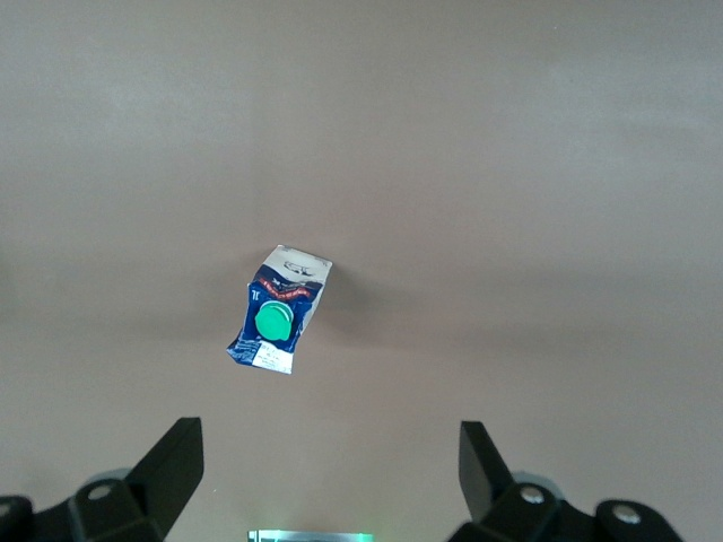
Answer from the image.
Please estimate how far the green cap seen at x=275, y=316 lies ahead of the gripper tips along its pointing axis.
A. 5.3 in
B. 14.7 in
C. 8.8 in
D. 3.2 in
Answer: C
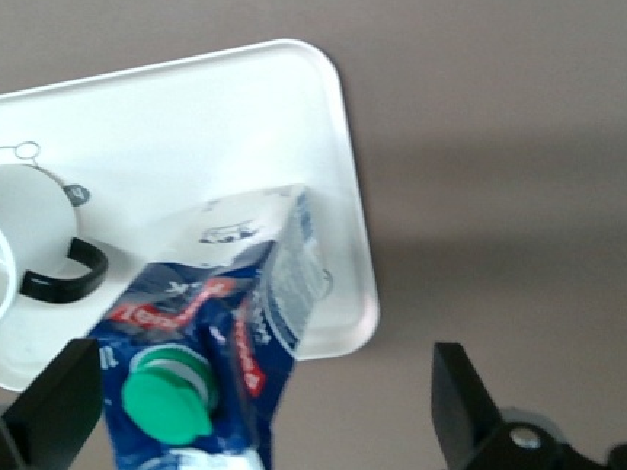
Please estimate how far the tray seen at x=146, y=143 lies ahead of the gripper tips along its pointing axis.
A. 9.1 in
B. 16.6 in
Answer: A
